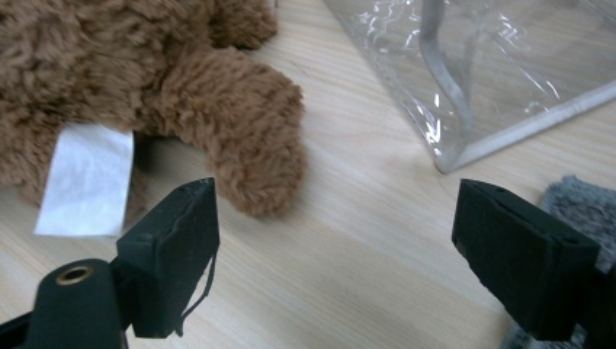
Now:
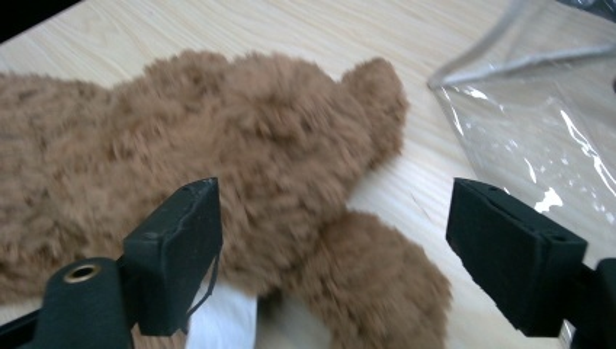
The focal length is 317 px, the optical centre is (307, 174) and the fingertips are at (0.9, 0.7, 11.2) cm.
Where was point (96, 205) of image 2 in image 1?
out of view
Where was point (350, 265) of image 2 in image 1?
[201, 73]
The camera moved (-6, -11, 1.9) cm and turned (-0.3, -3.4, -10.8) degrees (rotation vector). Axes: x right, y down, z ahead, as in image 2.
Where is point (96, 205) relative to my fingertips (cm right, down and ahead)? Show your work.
In image 1: out of view, so can't triangulate
Estimated depth: about 16.9 cm
Right of the camera: about -11.4 cm
Down from the camera: about 1.7 cm
From the fingertips = (right, down, depth) - fingertips = (-11.4, 1.7, 16.9) - (0.9, 0.7, 11.2) = (-12.3, 1.0, 5.7) cm
Between the fingers? no
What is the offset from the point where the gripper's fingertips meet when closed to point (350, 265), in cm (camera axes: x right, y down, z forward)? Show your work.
In image 1: (201, 73)
Lens distortion: small
Without the rotation = (201, 73) rotated by (0.3, 3.4, 10.8) degrees = (242, 57)
Disparity in y = 57 - 265 = -208 px
Pixels from centre = 57 - 174 = -117 px
Depth = (focal length * move down - pixels from centre * move ahead) / disparity = (317 * (-11) - (-117) * 1.9) / (-208) = (-3487 - (-222.3)) / (-208) = -3264.7 / (-208) = 15.7 cm
Right of the camera = (x - centre x) * depth / focal length = (350 - 307) * 15.7 / 317 = 2.1 cm
Down from the camera = (y - centre y) * depth / focal length = (265 - 174) * 15.7 / 317 = 4.5 cm
From the fingertips = (right, down, depth) - fingertips = (2.1, 4.5, 15.7) - (0.9, 0.7, 11.2) = (1.2, 3.8, 4.5) cm
Between the fingers? no
